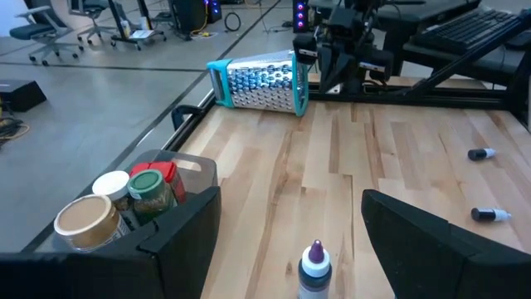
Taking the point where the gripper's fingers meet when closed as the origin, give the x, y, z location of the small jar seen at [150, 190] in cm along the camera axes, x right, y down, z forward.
(-15.6, 2.8, 22.4)

